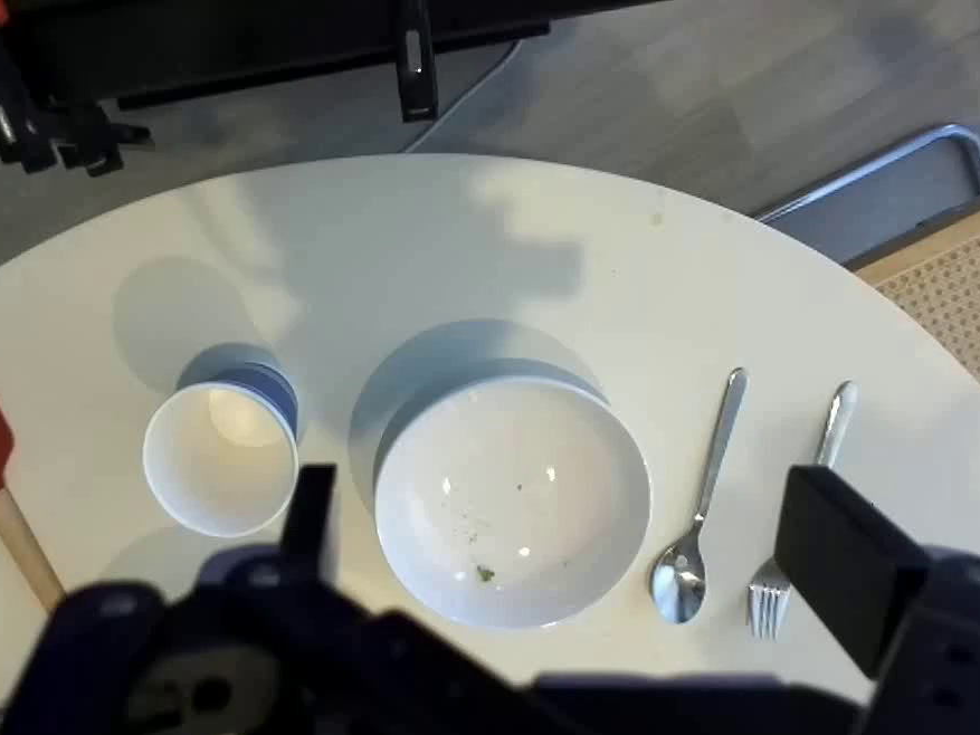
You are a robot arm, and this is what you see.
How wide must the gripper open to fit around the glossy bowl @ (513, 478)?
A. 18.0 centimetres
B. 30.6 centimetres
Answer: A
